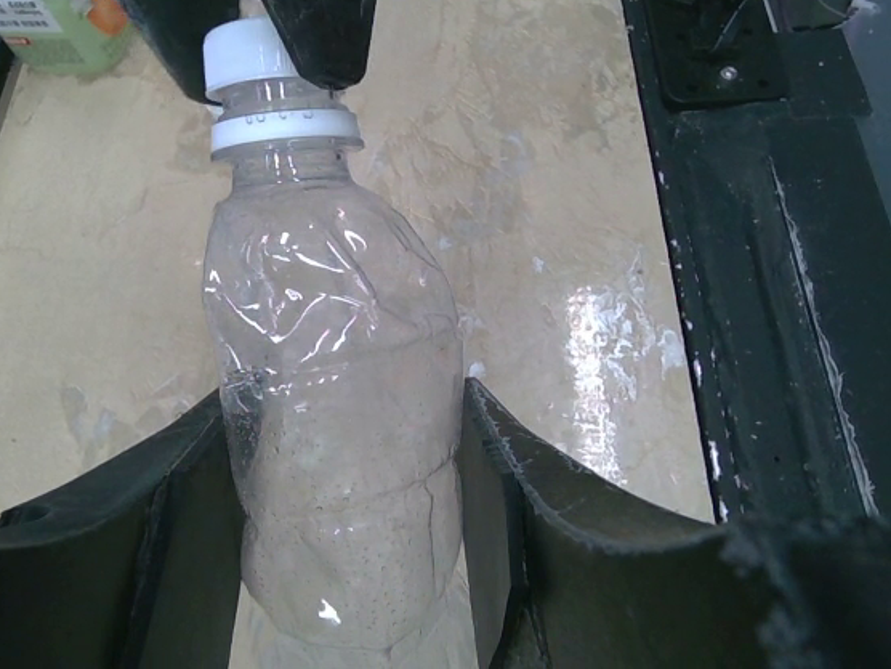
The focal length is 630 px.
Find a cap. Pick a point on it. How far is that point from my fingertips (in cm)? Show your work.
Where the fingertips would meet: at (355, 392), depth: about 14.8 cm
Cap: at (242, 50), depth: about 11.8 cm
Forward = object depth - fingertip depth = 11.8 - 14.8 = -3.0 cm
Right of the fingertips: about -2.0 cm
Down from the fingertips: about -7.0 cm
Distance = sqrt(forward^2 + right^2 + down^2) = sqrt((-3.0)^2 + (-2.0)^2 + (-7.0)^2) = 7.9 cm
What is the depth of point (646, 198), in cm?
35.6
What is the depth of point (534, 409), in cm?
31.6
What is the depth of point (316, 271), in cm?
11.3
